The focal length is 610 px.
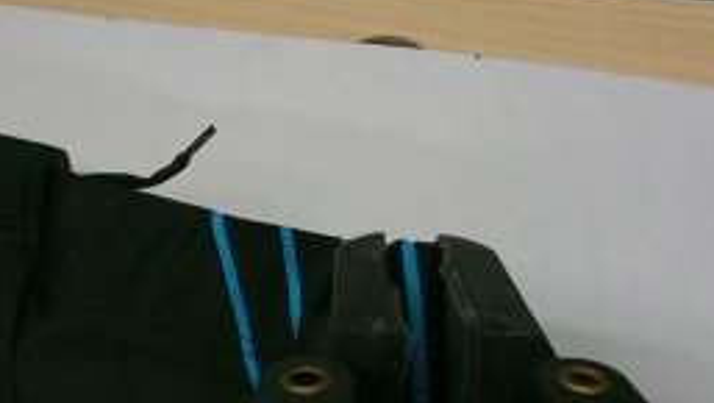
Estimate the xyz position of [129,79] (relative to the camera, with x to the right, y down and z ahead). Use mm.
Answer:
(-110, -58, 296)

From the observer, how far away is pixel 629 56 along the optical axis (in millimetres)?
285

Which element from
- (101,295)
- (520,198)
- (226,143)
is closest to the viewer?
(101,295)

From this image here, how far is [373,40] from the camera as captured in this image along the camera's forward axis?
32.4cm

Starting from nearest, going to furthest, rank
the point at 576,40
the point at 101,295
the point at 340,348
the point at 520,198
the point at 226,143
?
the point at 340,348 < the point at 101,295 < the point at 520,198 < the point at 226,143 < the point at 576,40

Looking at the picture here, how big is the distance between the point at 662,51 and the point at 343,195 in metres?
0.171

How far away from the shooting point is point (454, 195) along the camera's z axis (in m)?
0.222

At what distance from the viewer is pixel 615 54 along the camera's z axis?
0.288 m

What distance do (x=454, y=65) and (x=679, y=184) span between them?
10.4 cm

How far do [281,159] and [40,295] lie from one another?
10.1 centimetres

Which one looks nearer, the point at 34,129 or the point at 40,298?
the point at 40,298

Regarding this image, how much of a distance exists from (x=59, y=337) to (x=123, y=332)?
0.83 inches

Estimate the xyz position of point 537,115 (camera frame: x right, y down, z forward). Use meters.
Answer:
(0.071, -0.034, 0.242)

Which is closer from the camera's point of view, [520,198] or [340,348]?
[340,348]

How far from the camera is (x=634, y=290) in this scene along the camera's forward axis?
7.43 inches

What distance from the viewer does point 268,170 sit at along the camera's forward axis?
0.243 m

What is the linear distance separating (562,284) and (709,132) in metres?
0.089

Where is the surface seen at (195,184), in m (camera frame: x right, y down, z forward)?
(-0.065, -0.006, 0.244)

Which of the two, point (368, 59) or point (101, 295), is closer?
point (101, 295)

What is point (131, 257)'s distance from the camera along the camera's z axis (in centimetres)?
19.9

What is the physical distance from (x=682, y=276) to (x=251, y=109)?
180 mm

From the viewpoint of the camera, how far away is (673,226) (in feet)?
0.661

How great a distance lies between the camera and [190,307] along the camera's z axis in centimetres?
18.6
